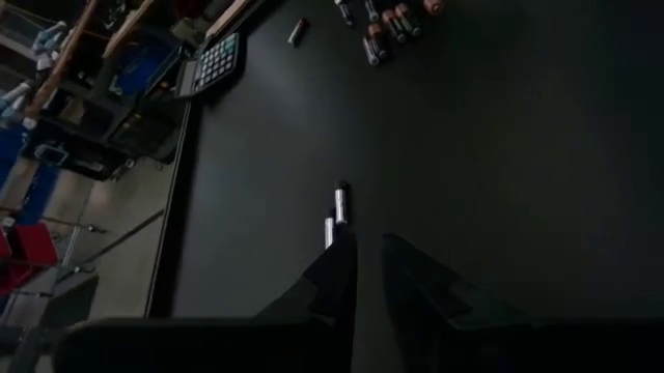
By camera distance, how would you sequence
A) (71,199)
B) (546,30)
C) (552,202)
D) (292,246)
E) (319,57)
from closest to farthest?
(552,202), (546,30), (292,246), (319,57), (71,199)

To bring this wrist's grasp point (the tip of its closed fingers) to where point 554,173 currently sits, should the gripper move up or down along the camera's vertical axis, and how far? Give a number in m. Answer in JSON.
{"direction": "up", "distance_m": 0.029}

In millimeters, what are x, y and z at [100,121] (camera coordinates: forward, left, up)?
(3262, 2294, 664)

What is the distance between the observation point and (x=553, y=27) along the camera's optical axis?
247 millimetres

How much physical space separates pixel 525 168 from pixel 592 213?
0.157 feet

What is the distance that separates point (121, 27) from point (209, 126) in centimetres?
278.0

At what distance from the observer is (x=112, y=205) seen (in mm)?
3541

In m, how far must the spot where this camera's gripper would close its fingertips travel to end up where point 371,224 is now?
0.182

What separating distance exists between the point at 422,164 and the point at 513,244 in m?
0.095

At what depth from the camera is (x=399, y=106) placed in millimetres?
319

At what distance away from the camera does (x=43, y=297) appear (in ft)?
11.787

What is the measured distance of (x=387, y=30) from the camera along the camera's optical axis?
1.210 feet

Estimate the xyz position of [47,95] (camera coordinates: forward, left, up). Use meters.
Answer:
(2.865, 2.473, 0.808)

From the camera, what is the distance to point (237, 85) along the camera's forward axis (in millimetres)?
588

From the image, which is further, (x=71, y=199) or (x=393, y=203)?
(x=71, y=199)

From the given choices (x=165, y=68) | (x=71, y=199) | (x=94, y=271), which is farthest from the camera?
(x=71, y=199)

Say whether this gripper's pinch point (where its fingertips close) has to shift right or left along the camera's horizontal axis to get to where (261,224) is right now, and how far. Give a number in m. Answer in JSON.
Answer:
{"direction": "left", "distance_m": 0.094}

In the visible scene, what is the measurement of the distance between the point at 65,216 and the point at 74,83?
176.1 centimetres

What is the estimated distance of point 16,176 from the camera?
368.2 centimetres

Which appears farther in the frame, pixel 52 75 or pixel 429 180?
pixel 52 75

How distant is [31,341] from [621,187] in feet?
9.097

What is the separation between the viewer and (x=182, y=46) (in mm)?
2260

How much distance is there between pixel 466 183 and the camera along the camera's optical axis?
0.247 meters

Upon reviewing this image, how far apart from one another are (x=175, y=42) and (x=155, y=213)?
1.533m

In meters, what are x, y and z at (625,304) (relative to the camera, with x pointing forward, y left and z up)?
(0.168, -0.147, -0.058)

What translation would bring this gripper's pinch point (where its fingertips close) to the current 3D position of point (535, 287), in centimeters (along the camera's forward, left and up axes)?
(8.6, -10.8, -3.8)

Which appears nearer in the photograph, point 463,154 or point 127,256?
point 463,154
